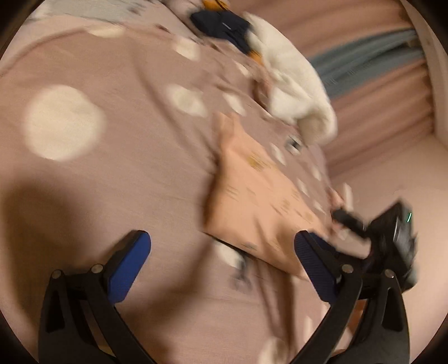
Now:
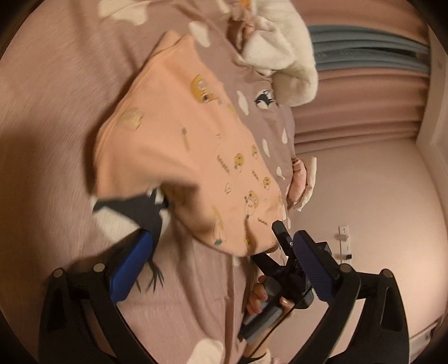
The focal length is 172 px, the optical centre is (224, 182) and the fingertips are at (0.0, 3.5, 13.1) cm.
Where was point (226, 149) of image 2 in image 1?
[276, 198]
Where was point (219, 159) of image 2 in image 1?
[273, 207]
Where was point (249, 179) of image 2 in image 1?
[295, 218]
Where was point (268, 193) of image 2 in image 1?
[311, 226]
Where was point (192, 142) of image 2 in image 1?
[257, 200]
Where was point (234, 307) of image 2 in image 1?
[293, 312]
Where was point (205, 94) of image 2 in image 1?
[258, 162]
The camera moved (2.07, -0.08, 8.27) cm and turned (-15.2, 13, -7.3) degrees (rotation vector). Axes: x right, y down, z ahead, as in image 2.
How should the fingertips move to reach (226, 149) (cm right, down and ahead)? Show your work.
Same point in image 1: (276, 198)
Lens distortion: too large to triangulate
Estimated depth ≈ 20.2 cm
Right of the camera = (x - centre x) × depth / focal length = (226 - 224) × 20.2 / 172 = 0.2 cm
Down from the camera = (y - centre y) × depth / focal length = (149 - 182) × 20.2 / 172 = -3.9 cm
From the fingertips = (right, down, depth) - fingertips = (0.2, -3.9, 20.2) - (0.0, 3.5, 13.1) = (0.2, -7.4, 7.1) cm
Between the fingers? no
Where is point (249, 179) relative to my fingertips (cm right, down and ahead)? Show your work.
Same point in image 1: (295, 218)
Lens distortion: small
Corrected for the turn = (295, 218) rotated by (15.2, -13, 7.3) degrees = (250, 177)
Disparity in y = 177 - 179 = -2 px, too small to triangulate
Estimated depth ≈ 25.9 cm
Right of the camera = (x - centre x) × depth / focal length = (249 - 224) × 25.9 / 172 = 3.8 cm
Down from the camera = (y - centre y) × depth / focal length = (179 - 182) × 25.9 / 172 = -0.5 cm
From the fingertips = (right, down, depth) - fingertips = (3.8, -0.5, 25.9) - (0.0, 3.5, 13.1) = (3.8, -4.0, 12.8) cm
Between the fingers? no
